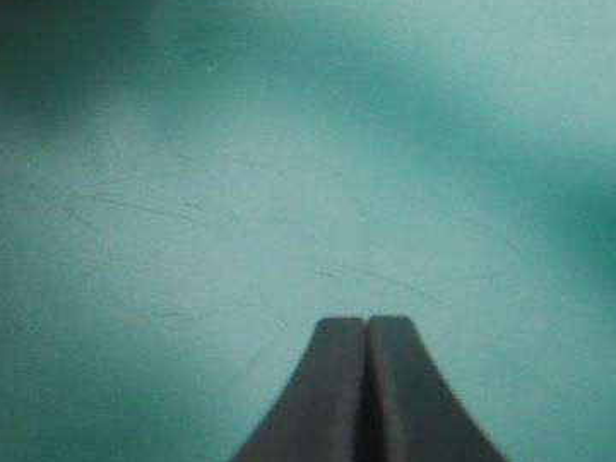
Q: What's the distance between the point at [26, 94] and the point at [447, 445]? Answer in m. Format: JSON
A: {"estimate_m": 0.282}
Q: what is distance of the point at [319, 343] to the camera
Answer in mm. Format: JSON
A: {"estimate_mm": 108}
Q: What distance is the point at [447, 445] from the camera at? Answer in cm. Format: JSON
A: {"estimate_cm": 8.4}
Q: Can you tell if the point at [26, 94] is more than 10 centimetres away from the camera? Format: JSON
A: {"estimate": true}
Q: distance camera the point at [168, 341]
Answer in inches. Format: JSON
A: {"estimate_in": 12.7}
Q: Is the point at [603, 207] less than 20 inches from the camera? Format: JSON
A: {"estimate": true}
